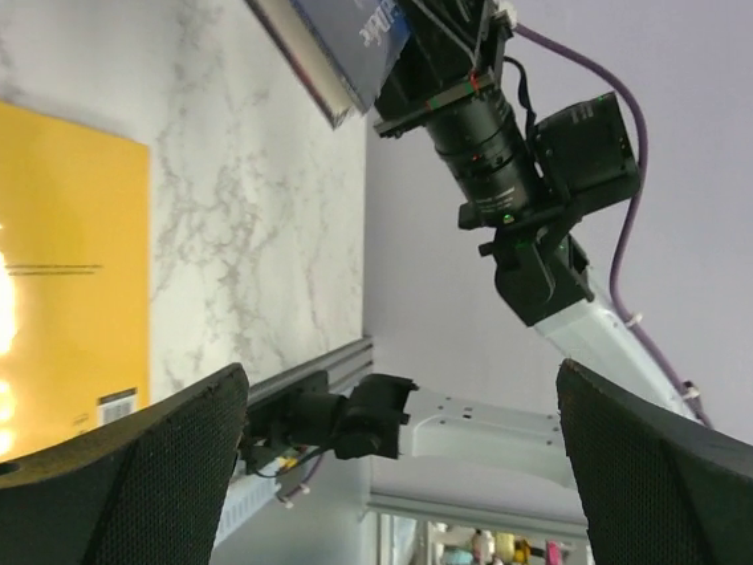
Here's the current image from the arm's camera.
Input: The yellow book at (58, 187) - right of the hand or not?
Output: nope
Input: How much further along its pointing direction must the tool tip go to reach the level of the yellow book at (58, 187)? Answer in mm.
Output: 164
